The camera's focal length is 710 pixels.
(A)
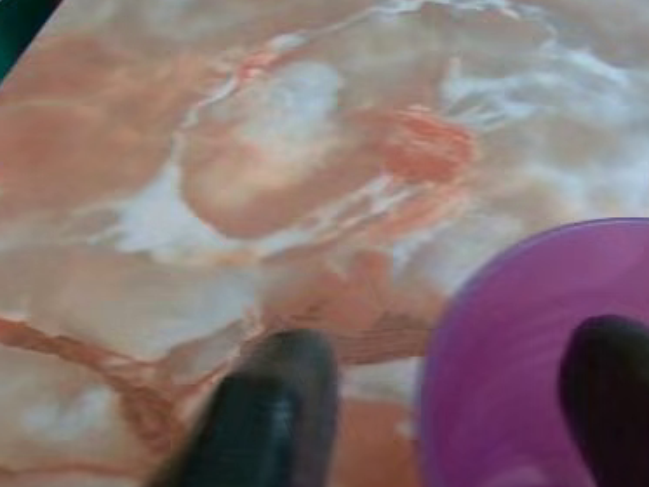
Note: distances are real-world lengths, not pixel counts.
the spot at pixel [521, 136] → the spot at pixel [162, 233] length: 0.13 meters.
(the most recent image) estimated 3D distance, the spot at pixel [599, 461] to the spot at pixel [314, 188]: 0.16 meters.
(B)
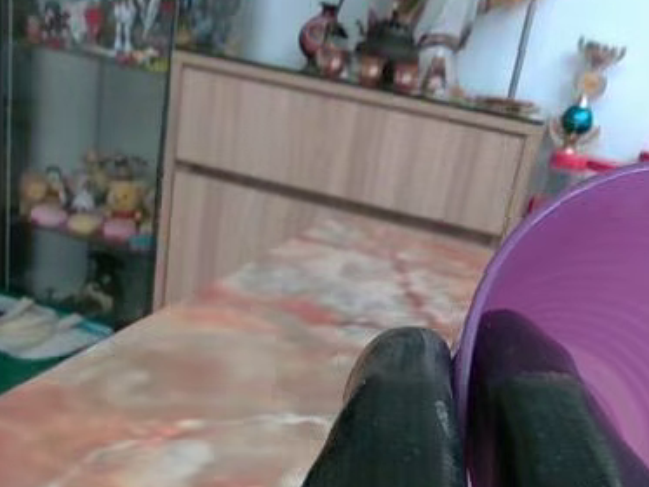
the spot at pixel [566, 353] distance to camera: 0.08 meters.
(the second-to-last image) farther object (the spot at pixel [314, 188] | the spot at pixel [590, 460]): The spot at pixel [314, 188].
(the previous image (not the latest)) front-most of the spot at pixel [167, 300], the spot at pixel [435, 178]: The spot at pixel [167, 300].
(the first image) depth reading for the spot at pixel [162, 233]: 0.23 meters.
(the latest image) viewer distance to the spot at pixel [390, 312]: 0.65 meters.
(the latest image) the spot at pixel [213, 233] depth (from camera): 1.22 meters.
